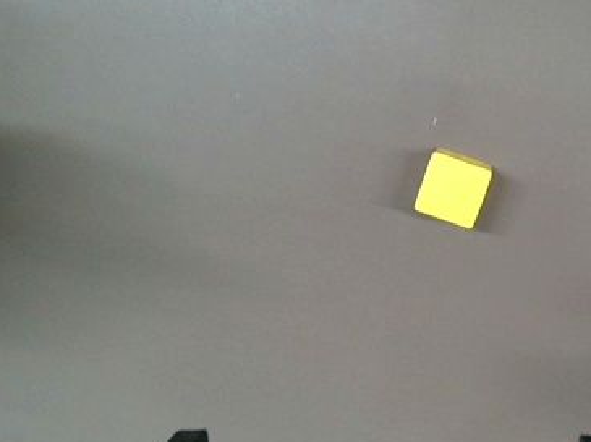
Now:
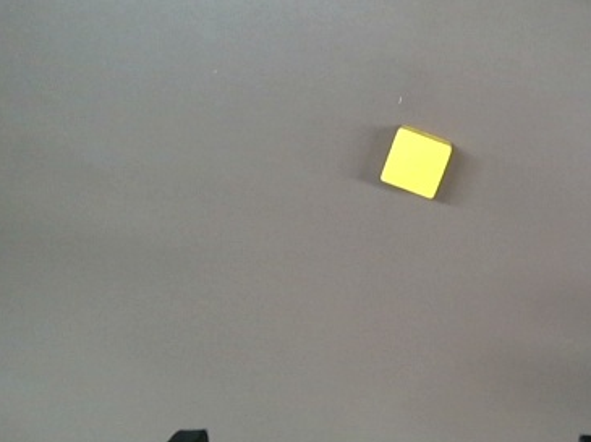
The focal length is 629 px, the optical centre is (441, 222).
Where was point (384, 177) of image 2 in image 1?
[418, 206]
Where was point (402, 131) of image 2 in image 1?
[437, 155]
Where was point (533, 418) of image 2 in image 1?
out of view
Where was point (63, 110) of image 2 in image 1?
[83, 141]
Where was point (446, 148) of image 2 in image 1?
[485, 172]
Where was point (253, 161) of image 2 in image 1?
[279, 189]
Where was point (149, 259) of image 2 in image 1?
[174, 295]
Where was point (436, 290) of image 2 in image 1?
[478, 326]
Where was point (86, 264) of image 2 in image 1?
[109, 301]
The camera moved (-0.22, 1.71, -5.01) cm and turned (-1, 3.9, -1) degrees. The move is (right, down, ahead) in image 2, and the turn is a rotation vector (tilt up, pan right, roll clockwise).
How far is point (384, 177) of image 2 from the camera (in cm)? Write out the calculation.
Same point in image 1: (418, 206)
Lens distortion: small
Without the rotation = (418, 206) rotated by (1, -3.9, 1) degrees = (375, 194)
Parallax in y = 194 − 177 = 17 px
Pixels from centre = 194 − 222 = -28 px
Depth = (focal length × move down − pixels from centre × move ahead) ÷ parallax = (629 × 1.71 − (-28) × (-5.01)) ÷ 17 = (1075.59 − 140.28) ÷ 17 = 935.31 ÷ 17 = 55.0 cm
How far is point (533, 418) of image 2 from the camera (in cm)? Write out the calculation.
Same point in image 1: out of view, so can't triangulate
Depth ≈ 64.2 cm
